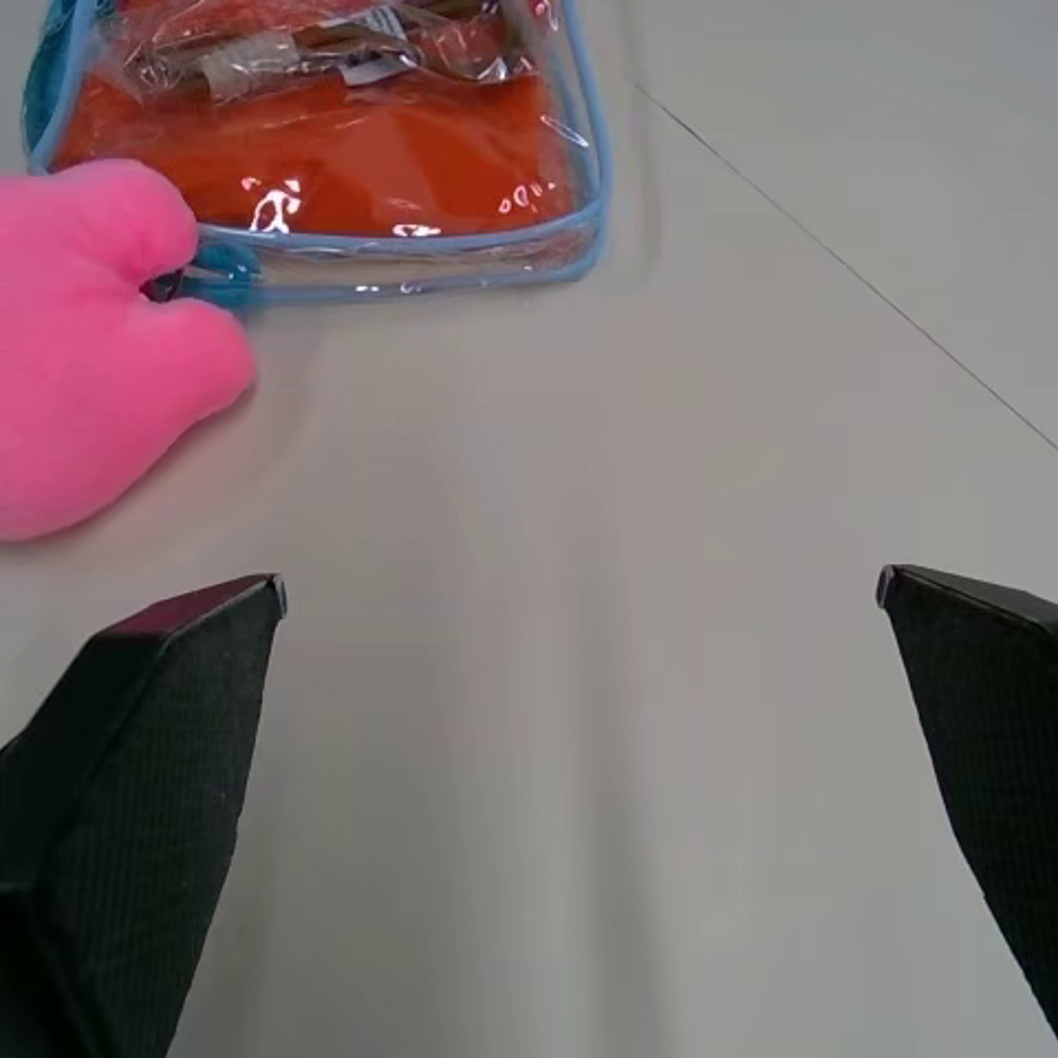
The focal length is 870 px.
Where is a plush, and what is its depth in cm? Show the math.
Position in the image: (27, 384)
Edges: (56, 177), (56, 530)
Size in the image = 530 - 177 = 353 px
True size ≈ 8.9 cm
Distance = focal length × true size / size in the image = 870 × 8.9 / 353 = 21.9 cm
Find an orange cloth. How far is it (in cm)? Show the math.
Position in the image: (415, 153)
Edges: (60, 148), (567, 155)
Size in the image = √((567 - 60)² + (155 - 148)²) = 507 px
True size ≈ 16.9 cm
Distance = focal length × true size / size in the image = 870 × 16.9 / 507 = 29.0 cm
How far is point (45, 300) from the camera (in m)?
0.205
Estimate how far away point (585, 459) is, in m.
0.261
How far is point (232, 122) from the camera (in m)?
0.291
